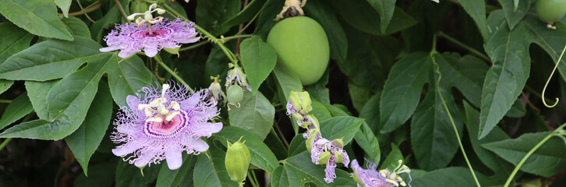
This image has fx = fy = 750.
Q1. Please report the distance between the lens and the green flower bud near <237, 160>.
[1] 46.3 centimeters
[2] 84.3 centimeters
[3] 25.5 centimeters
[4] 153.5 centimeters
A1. [1] 46.3 centimeters

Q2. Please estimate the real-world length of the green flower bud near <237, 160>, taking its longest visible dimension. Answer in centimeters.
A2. 2.5 centimeters

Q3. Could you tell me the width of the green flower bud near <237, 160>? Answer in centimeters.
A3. 1.5 centimeters

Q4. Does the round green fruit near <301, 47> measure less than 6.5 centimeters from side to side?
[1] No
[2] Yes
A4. [2] Yes

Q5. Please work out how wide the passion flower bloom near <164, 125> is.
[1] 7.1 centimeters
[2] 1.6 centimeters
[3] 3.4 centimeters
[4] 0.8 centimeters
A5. [1] 7.1 centimeters

